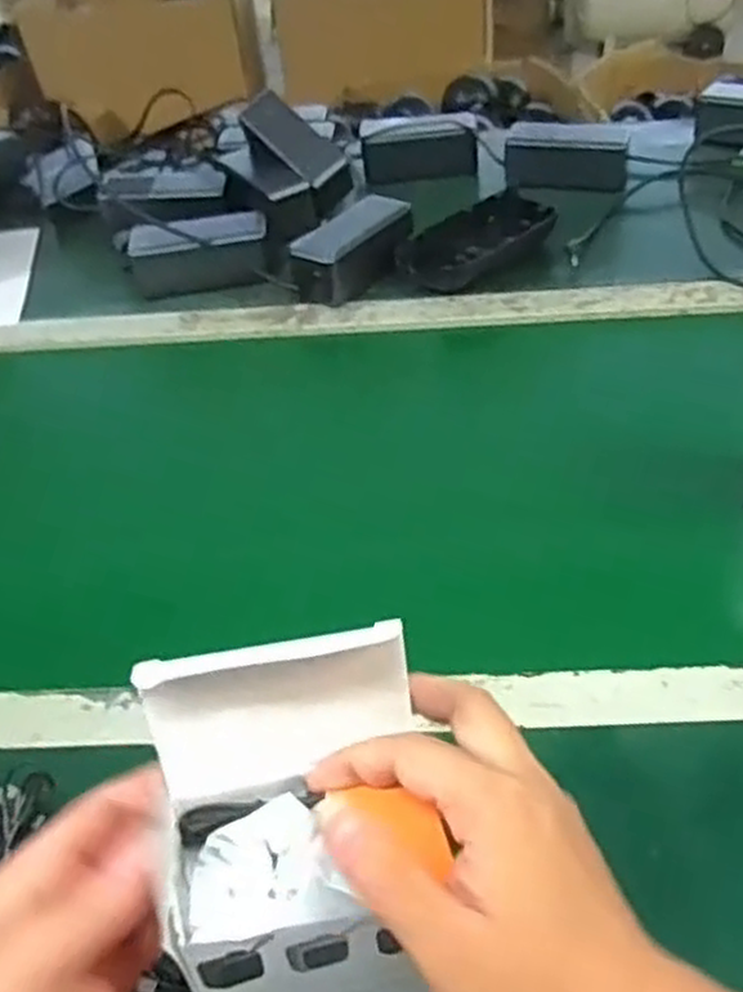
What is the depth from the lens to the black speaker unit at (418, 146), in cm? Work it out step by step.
Opposite edges: (359, 154), (477, 141)
Real size across the line of sight ≈ 13.5 cm
Apparent size = √((477 - 359)² + (154 - 141)²) = 119 px
Focal length ≈ 910 px
Depth = focal length × real size / apparent size = 910 × 13.5 / 119 = 103.2 cm
